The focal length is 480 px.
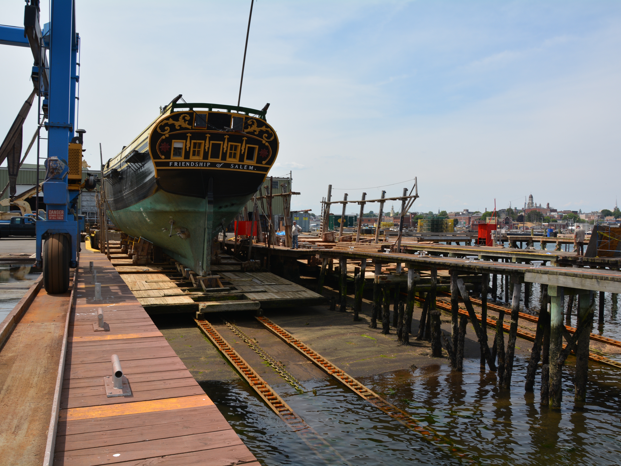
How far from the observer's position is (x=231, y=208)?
15.1m

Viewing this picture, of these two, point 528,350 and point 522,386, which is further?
point 528,350

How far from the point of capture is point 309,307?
15485 mm

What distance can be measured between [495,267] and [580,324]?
1.80 m

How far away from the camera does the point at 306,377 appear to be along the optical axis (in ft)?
29.7

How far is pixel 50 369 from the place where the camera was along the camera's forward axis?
5.12m

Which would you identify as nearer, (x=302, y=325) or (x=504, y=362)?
(x=504, y=362)

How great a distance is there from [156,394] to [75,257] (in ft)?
33.7

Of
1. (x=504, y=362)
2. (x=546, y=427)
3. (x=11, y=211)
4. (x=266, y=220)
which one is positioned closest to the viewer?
(x=546, y=427)

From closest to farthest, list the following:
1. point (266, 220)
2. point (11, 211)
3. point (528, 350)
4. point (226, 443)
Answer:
point (226, 443) → point (528, 350) → point (266, 220) → point (11, 211)

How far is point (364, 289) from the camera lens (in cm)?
1847

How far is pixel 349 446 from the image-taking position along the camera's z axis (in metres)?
6.58

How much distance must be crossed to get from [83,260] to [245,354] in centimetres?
916

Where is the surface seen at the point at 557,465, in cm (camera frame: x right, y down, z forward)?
(327, 306, 624)

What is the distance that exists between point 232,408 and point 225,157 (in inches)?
316

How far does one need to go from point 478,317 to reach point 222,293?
7903mm

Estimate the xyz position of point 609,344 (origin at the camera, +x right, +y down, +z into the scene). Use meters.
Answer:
(7.54, 2.82, 11.91)

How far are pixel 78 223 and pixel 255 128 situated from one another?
5.57 m

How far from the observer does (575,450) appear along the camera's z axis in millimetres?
6608

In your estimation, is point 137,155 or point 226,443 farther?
point 137,155

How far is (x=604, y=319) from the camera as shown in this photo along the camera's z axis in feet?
57.3

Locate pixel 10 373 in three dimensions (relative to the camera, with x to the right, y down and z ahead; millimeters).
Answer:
(-3109, 1454, 4962)

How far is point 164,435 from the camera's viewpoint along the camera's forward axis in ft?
12.5
